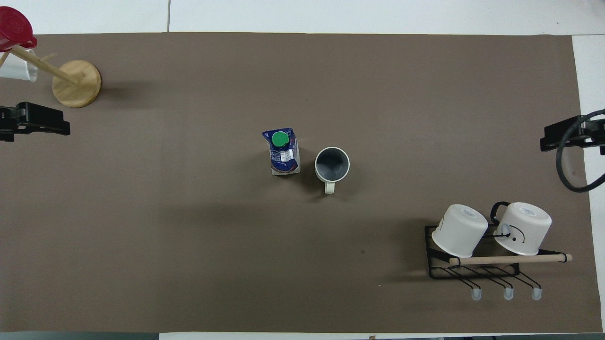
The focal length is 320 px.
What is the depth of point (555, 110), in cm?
87.7
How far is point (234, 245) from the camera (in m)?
0.840
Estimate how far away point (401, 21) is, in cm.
90.9
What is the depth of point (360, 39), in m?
0.891
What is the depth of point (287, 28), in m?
0.908
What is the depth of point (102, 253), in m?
0.833
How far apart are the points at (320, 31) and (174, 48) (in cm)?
40.4
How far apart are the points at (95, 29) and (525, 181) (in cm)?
124.6
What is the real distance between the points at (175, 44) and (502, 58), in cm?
89.7
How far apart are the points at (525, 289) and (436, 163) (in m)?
0.380
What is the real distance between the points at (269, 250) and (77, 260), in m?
0.489
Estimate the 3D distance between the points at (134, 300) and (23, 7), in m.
0.879
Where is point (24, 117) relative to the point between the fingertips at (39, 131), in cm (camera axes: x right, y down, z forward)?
6.4, -0.7, -10.2
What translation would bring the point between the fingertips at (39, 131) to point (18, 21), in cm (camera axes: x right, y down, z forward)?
-12.8, -22.4, 10.8
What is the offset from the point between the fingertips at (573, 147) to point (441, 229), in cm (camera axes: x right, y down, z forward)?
-11.0, 16.9, 21.9
